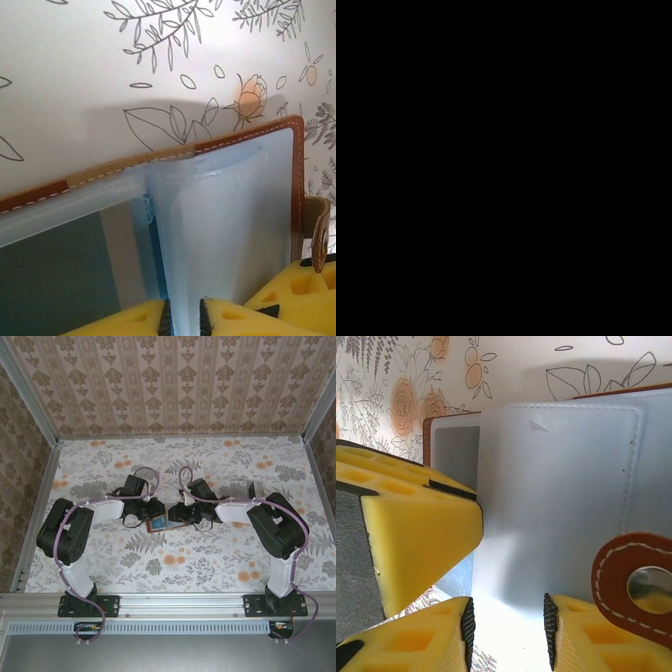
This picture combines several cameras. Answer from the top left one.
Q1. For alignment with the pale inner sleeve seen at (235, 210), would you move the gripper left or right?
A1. right

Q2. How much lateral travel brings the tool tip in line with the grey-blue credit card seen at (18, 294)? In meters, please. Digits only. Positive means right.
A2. -0.04

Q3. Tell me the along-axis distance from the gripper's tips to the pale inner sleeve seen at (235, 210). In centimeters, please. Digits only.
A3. 4

